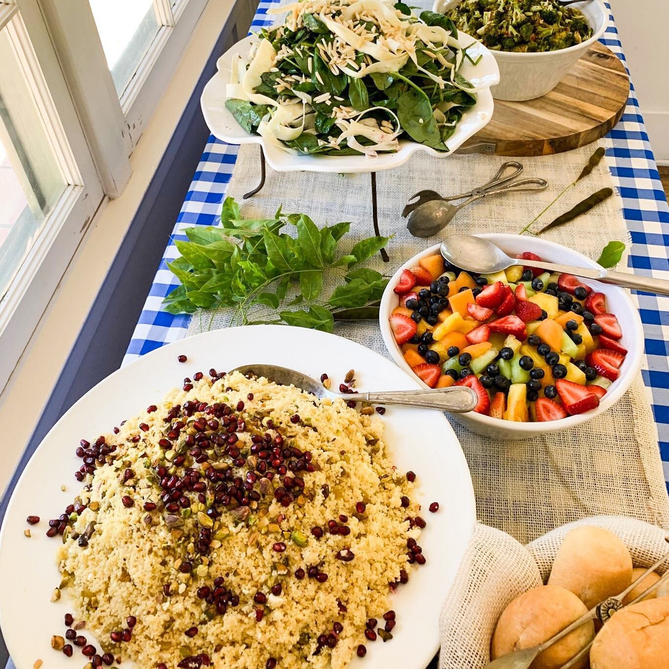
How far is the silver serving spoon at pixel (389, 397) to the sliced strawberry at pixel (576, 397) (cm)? Best guess: 18.0 cm.
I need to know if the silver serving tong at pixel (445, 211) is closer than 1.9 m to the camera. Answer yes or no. Yes.
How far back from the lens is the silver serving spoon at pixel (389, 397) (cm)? It's about 86.8 cm away.
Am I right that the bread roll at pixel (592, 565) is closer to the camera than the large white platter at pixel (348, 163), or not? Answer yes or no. Yes.
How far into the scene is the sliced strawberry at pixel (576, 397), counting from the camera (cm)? Depth: 86.8 cm.
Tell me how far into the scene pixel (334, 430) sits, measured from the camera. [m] It's roughly 0.845 m from the lens.
